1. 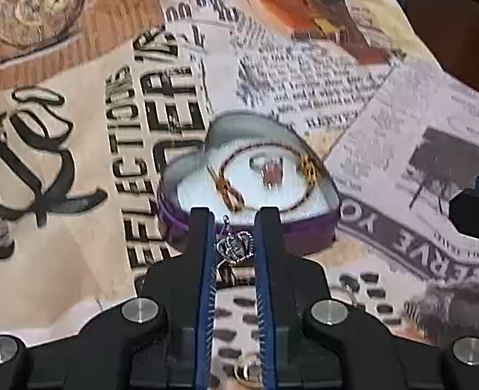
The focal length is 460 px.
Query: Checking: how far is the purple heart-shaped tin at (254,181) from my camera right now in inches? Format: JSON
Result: {"estimate_in": 10.6}
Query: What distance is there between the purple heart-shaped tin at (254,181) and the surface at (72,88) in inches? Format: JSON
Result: {"estimate_in": 7.6}
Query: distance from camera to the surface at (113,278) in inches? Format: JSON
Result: {"estimate_in": 8.9}
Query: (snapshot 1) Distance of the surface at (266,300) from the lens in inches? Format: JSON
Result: {"estimate_in": 3.7}
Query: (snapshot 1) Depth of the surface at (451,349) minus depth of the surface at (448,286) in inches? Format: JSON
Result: {"estimate_in": -6.9}
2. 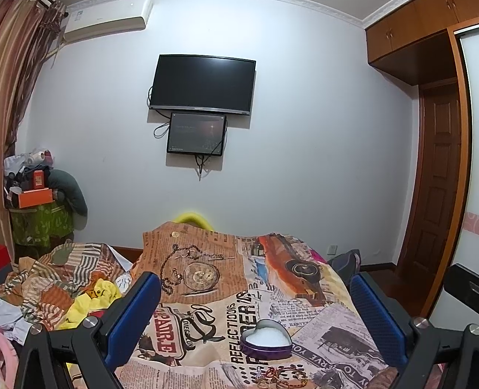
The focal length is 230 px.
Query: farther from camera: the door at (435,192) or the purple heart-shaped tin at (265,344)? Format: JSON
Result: {"estimate": "door"}
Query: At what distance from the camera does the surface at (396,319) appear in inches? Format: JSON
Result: {"estimate_in": 2.4}
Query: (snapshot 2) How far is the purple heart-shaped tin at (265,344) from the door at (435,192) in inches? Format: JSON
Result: {"estimate_in": 81.3}
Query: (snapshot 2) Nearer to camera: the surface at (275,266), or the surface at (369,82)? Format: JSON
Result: {"estimate": "surface at (275,266)"}
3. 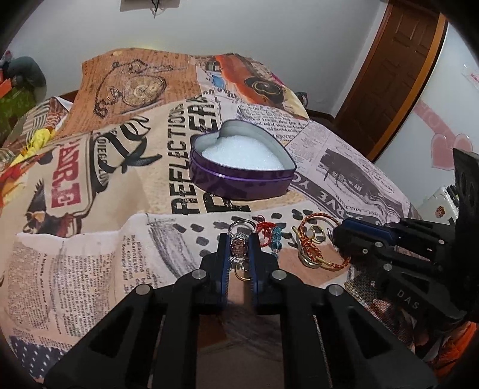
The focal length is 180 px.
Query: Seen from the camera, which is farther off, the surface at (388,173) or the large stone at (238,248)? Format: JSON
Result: {"estimate": "surface at (388,173)"}
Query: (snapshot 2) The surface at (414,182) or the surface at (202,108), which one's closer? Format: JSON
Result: {"estimate": "surface at (202,108)"}
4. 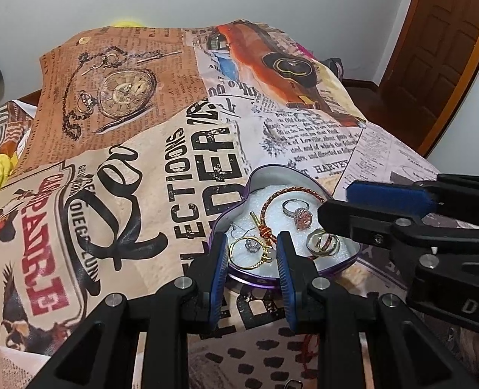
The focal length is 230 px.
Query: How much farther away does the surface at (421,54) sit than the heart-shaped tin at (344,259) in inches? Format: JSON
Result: {"estimate_in": 39.5}
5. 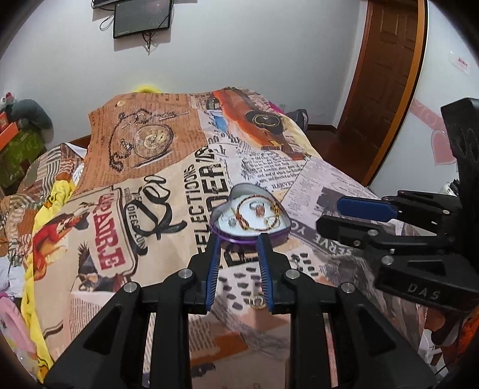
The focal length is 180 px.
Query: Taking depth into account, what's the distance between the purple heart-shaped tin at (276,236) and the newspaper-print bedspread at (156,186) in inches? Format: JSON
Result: {"estimate_in": 9.0}
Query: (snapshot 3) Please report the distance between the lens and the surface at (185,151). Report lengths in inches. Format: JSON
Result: {"estimate_in": 7.9}
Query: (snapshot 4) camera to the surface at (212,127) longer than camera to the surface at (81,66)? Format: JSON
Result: {"estimate": false}
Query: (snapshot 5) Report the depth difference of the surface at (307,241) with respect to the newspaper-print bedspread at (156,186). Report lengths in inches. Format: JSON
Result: {"estimate_in": -3.1}
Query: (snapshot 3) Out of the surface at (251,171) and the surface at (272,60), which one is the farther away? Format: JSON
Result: {"estimate": "surface at (272,60)"}
